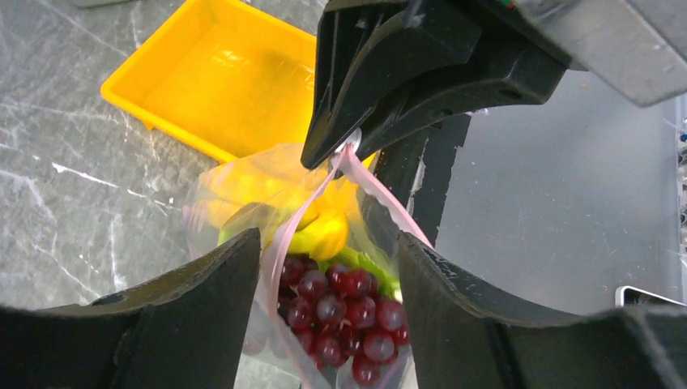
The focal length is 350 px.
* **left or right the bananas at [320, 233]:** Left
